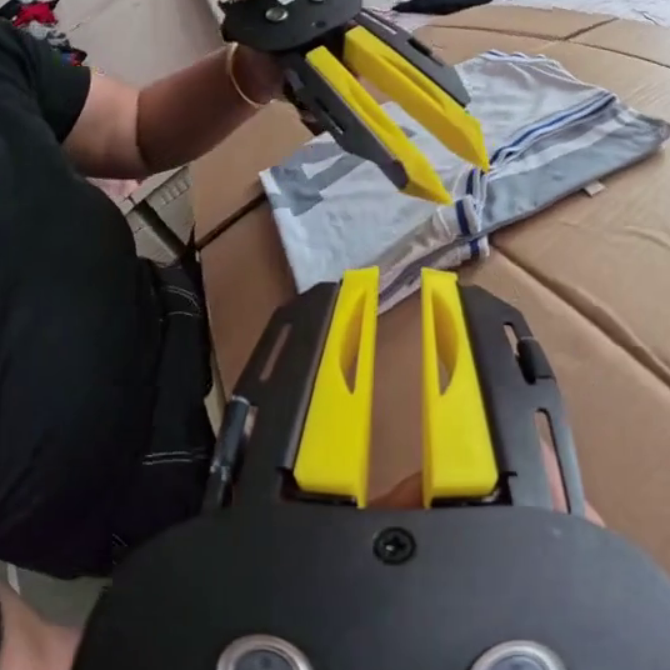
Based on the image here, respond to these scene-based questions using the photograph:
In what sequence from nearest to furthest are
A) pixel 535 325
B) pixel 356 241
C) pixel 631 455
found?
1. pixel 631 455
2. pixel 535 325
3. pixel 356 241

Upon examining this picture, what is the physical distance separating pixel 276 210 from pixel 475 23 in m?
1.22

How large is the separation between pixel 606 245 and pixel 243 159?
2.997ft

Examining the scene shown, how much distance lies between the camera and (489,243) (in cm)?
40.2

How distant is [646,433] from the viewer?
0.736 ft

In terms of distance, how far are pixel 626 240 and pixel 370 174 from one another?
42.8 cm

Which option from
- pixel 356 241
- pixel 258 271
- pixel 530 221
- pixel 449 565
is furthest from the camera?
pixel 258 271

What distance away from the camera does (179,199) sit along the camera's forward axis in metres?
1.73

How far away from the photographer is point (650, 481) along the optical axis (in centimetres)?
20.6

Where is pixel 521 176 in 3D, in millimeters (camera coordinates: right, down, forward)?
(259, -216, 407)

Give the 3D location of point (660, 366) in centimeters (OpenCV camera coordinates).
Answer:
(30.2, 4.5, 24.0)

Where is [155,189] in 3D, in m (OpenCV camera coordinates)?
(-0.952, -0.703, 1.599)

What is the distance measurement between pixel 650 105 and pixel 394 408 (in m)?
0.72

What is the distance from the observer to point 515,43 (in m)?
0.72

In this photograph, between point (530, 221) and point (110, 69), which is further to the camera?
point (110, 69)

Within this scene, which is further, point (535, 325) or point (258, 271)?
point (258, 271)

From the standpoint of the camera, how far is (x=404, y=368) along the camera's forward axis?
1.237 feet

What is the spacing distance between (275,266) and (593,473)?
524 millimetres

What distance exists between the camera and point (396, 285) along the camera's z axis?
410 millimetres

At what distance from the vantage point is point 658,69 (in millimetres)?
417

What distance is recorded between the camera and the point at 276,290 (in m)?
0.55

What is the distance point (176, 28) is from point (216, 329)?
7.299ft
